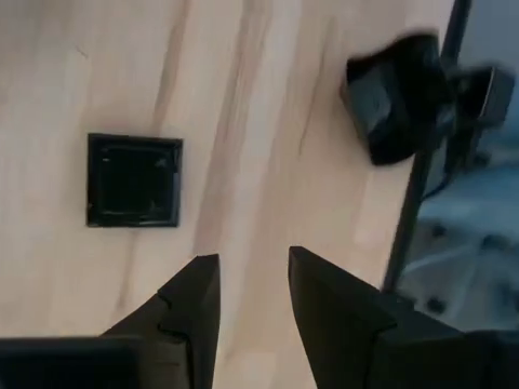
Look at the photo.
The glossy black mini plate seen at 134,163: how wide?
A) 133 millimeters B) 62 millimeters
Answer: B
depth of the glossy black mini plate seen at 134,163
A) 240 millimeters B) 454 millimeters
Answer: A
